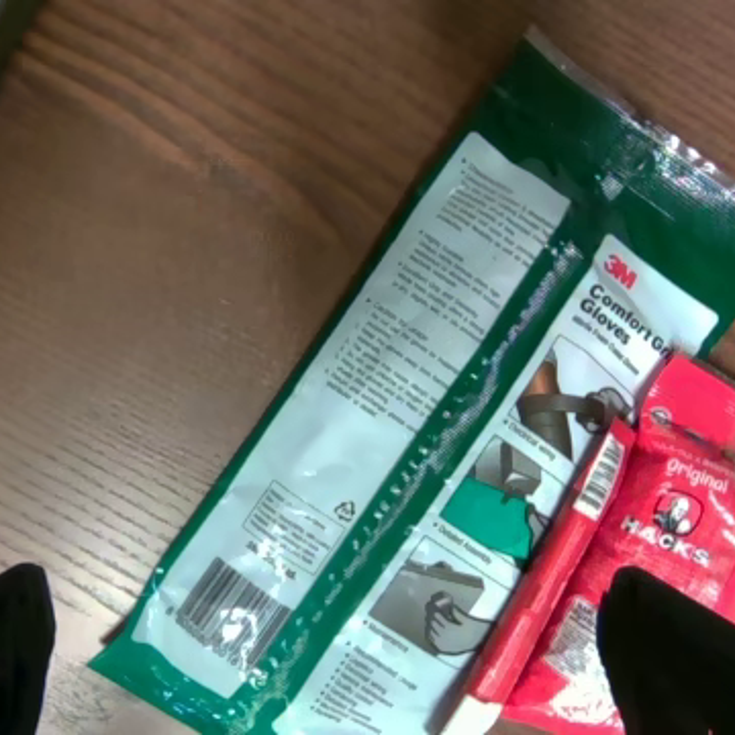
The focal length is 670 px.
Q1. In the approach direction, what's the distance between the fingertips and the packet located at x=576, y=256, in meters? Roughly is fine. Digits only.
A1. 0.19

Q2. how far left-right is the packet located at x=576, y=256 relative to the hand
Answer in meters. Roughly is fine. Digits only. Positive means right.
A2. 0.10

